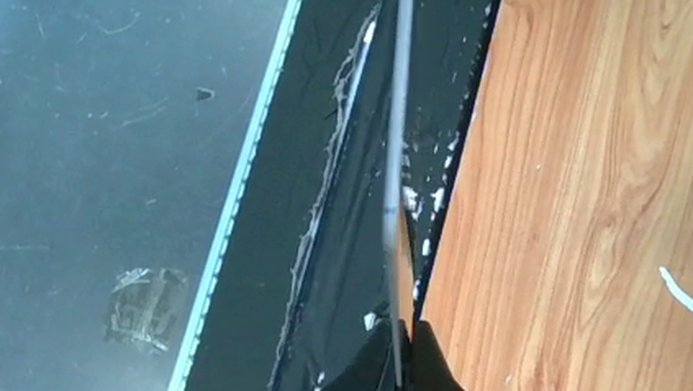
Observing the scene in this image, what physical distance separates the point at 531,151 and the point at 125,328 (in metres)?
0.24

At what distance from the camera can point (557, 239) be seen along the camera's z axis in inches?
11.15

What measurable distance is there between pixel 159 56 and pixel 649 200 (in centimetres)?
31.8

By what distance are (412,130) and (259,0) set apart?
144 mm

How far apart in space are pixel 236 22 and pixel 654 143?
0.848ft

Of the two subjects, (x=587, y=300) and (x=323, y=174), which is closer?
(x=587, y=300)

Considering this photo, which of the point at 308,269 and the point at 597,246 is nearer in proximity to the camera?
the point at 597,246

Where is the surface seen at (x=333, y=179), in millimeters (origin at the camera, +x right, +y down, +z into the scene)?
(-5, -8, 354)

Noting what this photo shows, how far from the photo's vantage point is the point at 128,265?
416 mm

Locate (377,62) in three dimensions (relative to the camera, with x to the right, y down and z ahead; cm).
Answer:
(1.7, -6.7, 36.5)

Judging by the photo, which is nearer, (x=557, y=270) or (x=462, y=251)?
(x=557, y=270)

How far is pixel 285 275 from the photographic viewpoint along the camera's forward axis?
351mm

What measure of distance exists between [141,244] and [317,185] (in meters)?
0.12

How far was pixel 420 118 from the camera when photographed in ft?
1.12

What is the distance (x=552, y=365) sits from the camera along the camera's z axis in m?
0.27

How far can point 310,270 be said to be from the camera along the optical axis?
0.34 m

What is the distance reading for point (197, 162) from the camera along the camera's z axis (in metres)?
0.41

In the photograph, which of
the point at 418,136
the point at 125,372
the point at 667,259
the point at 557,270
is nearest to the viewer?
the point at 667,259

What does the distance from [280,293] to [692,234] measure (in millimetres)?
191

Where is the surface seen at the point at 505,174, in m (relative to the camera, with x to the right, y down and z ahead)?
(0.071, -0.009, 0.307)

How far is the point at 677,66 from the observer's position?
0.28 meters

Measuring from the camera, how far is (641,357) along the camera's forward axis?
249mm

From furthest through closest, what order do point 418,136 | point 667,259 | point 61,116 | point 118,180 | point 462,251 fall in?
point 61,116 → point 118,180 → point 418,136 → point 462,251 → point 667,259
